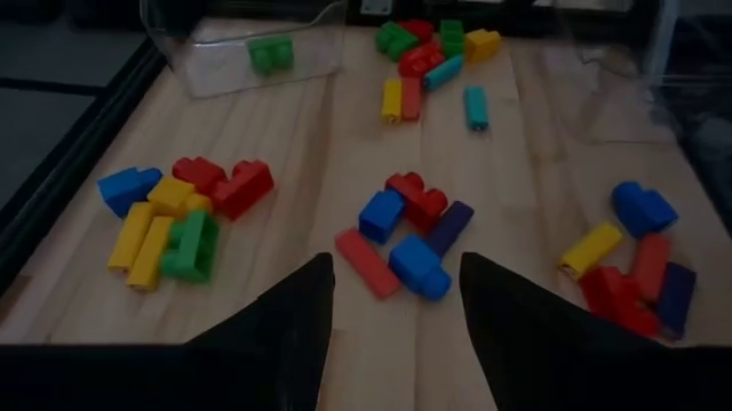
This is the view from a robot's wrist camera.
Prompt: Between point (37, 147) and point (565, 306), which is at greater depth?
Response: point (37, 147)

Prompt: Between point (498, 103) and point (81, 176), which is at greater depth?
Response: point (498, 103)

Prompt: Between point (153, 90) and point (22, 138), which is at greater depth?
Response: point (22, 138)

Prompt: How far does the camera sit from point (611, 23)? I need it in cm.
Response: around 61.4 centimeters

Prompt: Find the real distance, not the image one, between point (498, 103) and point (37, 147). I need it in cm.
Response: around 193.7 centimeters

